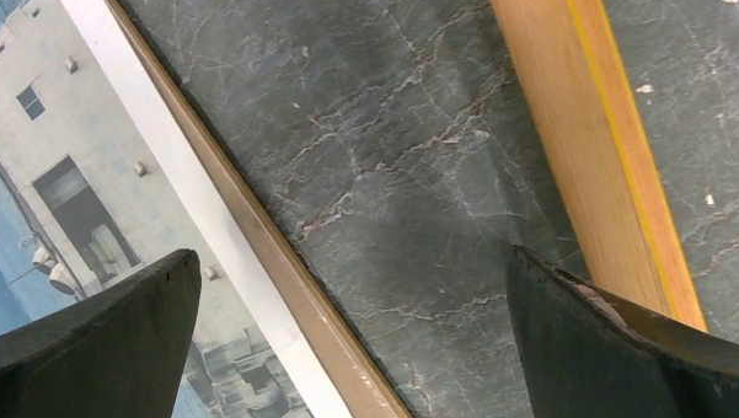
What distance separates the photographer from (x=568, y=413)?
4.25 inches

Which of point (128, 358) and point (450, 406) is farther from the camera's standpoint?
point (450, 406)

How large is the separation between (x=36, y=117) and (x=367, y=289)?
5.03 inches

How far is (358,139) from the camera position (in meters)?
0.153

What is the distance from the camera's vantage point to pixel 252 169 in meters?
0.166

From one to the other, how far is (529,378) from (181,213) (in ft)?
0.383

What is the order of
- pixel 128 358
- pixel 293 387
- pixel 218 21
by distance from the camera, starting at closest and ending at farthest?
pixel 128 358 < pixel 218 21 < pixel 293 387

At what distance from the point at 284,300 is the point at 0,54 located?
0.419ft

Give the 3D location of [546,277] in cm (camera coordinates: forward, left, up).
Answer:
(11.9, -3.9, -1.5)

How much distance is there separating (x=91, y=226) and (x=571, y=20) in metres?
0.166

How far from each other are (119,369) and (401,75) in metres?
0.098

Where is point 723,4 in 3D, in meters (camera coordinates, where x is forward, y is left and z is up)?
(0.121, -0.081, 0.047)

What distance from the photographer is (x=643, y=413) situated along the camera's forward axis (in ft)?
0.263

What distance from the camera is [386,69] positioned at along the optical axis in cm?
14.5

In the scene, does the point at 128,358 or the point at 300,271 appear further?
the point at 300,271

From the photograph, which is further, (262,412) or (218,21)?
(262,412)

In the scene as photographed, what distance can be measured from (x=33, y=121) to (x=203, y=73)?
69 mm

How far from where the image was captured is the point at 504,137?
142 mm

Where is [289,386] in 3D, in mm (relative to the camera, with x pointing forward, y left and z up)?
(184, 28, -61)

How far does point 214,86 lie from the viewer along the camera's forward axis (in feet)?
0.526

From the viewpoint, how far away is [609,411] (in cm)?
9.1

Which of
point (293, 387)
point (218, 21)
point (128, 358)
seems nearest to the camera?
point (128, 358)

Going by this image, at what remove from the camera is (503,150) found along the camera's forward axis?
144 mm
